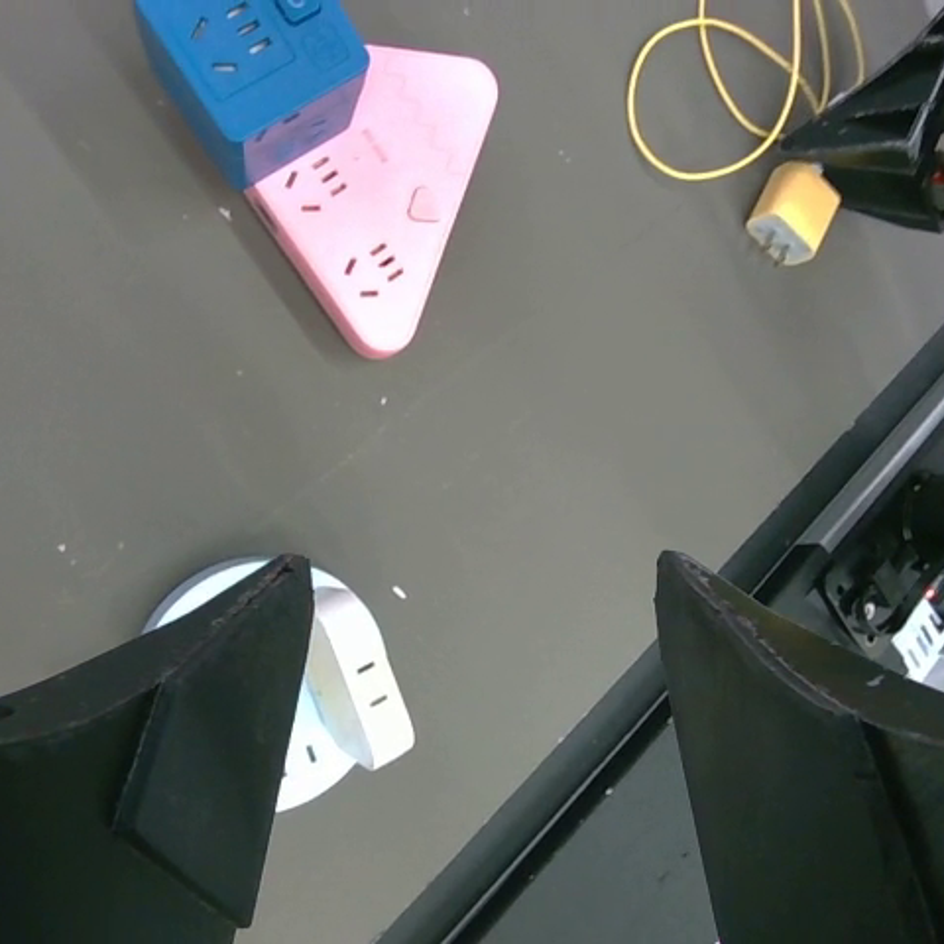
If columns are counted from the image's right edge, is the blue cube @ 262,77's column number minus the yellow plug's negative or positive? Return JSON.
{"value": "positive"}
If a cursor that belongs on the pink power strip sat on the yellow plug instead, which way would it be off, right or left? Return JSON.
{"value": "right"}
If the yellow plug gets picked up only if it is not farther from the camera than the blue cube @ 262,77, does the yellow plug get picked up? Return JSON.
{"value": "no"}
